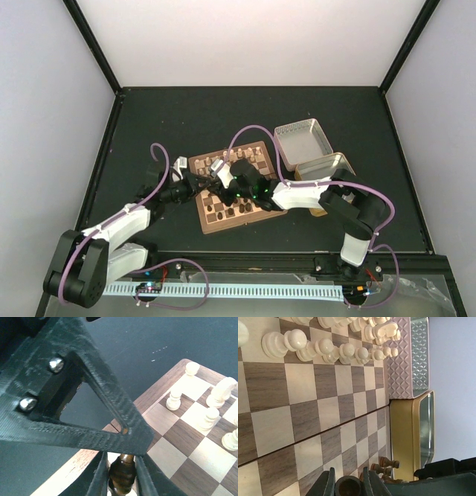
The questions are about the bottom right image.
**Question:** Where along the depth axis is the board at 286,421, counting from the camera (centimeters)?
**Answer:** ~13.8 cm

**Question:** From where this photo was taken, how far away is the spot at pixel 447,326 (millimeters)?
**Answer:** ~795 mm

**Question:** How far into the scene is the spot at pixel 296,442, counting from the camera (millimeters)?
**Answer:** ~147 mm

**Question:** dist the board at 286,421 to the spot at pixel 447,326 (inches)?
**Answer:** ~32.9 in

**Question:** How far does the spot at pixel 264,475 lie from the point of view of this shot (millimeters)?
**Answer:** ~122 mm

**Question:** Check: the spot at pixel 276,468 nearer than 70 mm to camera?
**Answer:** No

